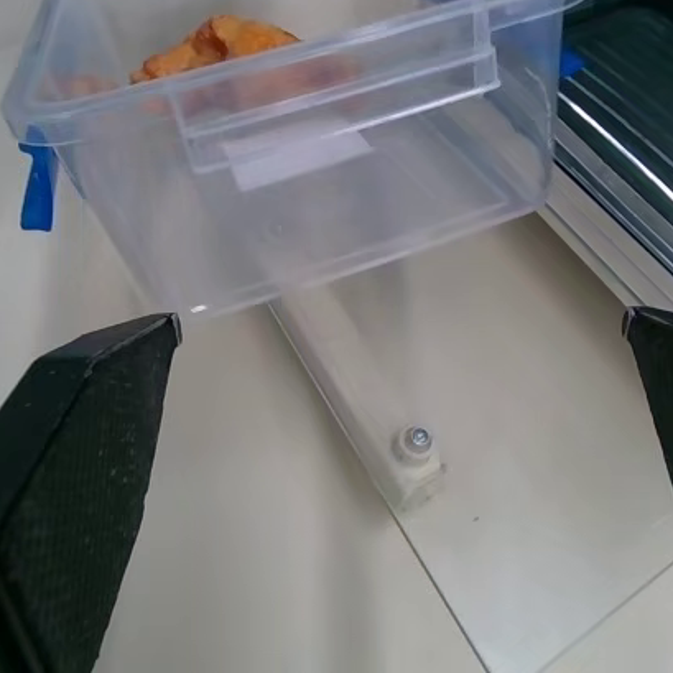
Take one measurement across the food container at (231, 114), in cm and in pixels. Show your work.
True size ≈ 14.1 cm
Edges: (55, 150), (559, 48)
Size in pixels = sqrt((559 - 55)^2 + (150 - 48)^2) = 514 px
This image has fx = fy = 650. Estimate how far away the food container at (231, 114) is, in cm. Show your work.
Depth = focal length * true size / size in pixels = 650 * 14.1 / 514 = 17.8 cm
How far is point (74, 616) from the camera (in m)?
0.065
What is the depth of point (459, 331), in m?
0.270
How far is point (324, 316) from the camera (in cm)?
25.1
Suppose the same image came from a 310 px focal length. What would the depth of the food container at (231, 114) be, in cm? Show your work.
Depth = focal length * true size / size in pixels = 310 * 14.1 / 514 = 8.5 cm
